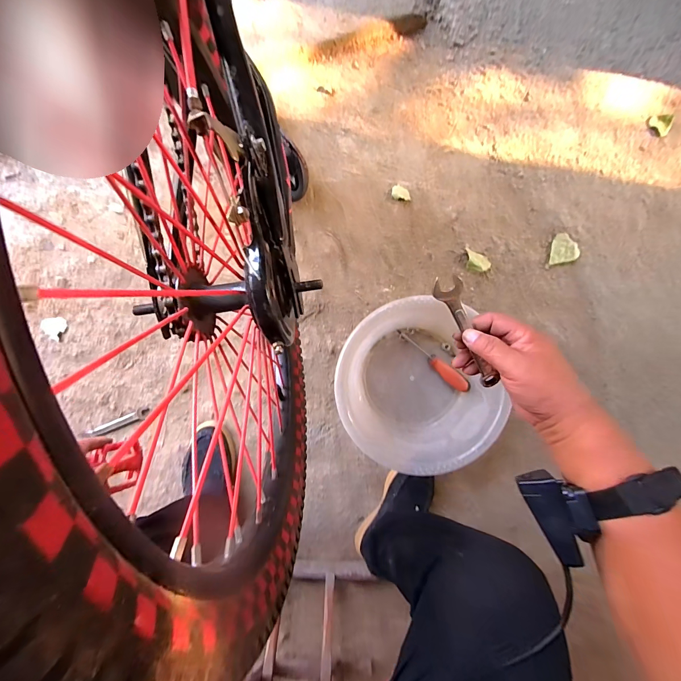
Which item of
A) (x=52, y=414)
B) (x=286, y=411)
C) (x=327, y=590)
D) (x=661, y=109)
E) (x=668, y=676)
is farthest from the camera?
(x=661, y=109)

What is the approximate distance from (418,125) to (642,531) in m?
0.782

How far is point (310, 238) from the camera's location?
2.351ft

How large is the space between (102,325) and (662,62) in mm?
1378

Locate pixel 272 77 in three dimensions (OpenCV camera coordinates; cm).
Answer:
(-14.5, -56.0, 67.8)

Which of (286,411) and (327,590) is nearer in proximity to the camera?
(286,411)

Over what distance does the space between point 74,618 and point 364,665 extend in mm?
905

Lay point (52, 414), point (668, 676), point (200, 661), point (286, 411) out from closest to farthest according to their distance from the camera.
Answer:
point (52, 414) → point (200, 661) → point (668, 676) → point (286, 411)

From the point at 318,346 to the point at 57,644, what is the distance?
2.128ft

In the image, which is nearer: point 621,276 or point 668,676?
point 668,676

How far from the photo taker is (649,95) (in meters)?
0.727

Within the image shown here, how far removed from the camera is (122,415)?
0.710 metres

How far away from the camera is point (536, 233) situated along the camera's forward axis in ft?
2.445

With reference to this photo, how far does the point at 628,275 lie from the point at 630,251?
5.9 cm

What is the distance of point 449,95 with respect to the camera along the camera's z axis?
704 millimetres

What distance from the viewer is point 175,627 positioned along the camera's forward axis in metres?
0.115

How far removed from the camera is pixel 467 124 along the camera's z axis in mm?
715

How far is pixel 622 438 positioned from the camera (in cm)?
25.9

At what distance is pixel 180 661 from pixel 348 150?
80.5 centimetres

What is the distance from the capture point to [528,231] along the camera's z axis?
74.0 centimetres

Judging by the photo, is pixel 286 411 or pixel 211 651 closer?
pixel 211 651

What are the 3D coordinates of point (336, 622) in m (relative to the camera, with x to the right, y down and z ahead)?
(-0.009, 0.650, 0.733)

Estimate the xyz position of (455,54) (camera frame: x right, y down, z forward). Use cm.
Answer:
(25.2, -62.7, 69.7)
